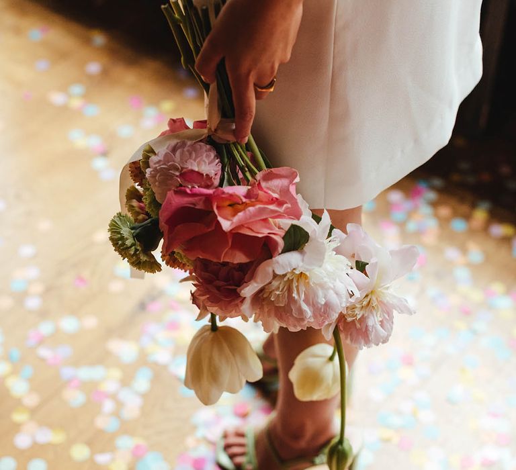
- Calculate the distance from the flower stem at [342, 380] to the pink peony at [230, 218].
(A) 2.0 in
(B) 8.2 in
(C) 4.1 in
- B
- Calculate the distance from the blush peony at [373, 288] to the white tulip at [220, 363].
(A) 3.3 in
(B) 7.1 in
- B
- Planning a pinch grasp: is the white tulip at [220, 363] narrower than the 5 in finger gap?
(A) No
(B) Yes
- B
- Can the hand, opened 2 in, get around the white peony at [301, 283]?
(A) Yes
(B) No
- B
